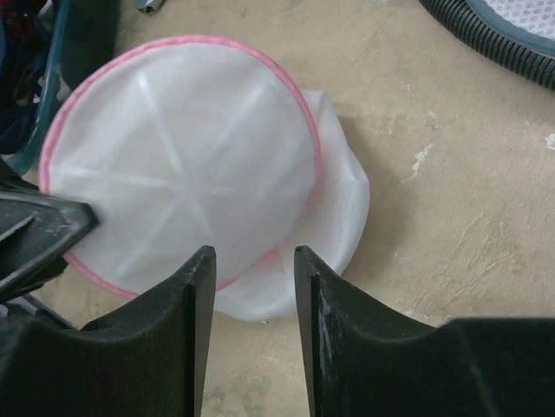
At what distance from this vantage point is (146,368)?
60 mm

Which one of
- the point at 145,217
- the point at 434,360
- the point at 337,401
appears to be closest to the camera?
the point at 434,360

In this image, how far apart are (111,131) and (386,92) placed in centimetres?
18.4

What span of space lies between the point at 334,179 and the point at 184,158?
101mm

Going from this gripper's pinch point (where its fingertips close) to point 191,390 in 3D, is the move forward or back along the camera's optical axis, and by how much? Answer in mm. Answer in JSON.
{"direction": "back", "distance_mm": 54}

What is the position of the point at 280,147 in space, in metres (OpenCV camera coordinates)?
(0.001, -0.034, 0.209)

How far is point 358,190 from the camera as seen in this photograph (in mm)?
237

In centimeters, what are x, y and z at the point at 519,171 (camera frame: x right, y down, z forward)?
(13.4, -2.0, 21.5)

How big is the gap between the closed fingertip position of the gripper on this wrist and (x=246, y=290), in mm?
130

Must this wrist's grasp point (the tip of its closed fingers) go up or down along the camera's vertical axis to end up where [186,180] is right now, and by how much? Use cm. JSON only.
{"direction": "up", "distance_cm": 3.3}

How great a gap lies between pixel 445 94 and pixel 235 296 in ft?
0.643

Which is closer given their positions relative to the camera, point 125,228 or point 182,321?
point 182,321

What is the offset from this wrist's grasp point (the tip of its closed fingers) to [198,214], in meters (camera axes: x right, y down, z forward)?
(-0.034, -0.015, 0.054)

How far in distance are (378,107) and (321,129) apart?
45 mm

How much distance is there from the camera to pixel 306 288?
117 mm

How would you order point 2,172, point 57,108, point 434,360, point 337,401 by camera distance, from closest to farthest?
point 434,360 → point 337,401 → point 2,172 → point 57,108

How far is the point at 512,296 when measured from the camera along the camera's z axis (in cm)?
20.5

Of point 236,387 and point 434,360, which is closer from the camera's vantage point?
point 434,360

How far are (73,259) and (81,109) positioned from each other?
3.23 inches

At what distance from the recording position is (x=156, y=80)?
0.643ft

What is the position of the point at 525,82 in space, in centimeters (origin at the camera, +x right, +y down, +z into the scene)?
(14.1, -7.2, 22.1)

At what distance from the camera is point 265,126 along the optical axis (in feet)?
0.667

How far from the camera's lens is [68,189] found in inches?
7.69

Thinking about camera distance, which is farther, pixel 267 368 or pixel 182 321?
pixel 267 368

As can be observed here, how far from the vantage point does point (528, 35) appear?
0.182 m

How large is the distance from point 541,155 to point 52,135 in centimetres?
26.6

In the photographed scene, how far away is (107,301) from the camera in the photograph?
1.344 ft
